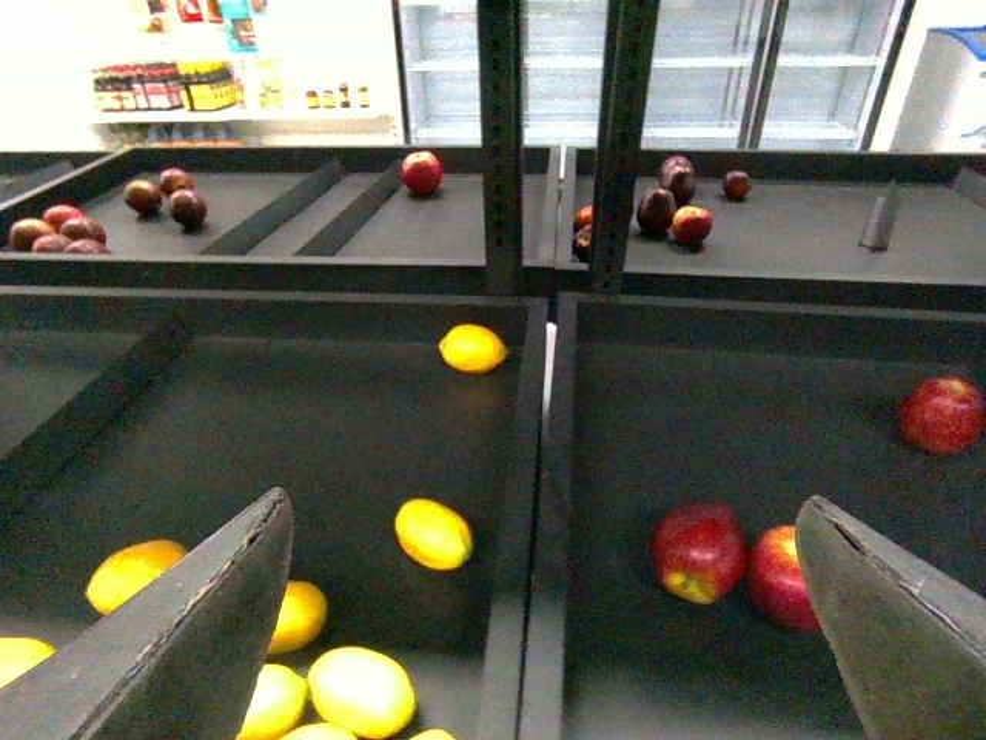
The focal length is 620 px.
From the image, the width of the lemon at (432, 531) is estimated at 8 cm.
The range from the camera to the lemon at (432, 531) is 55 cm.
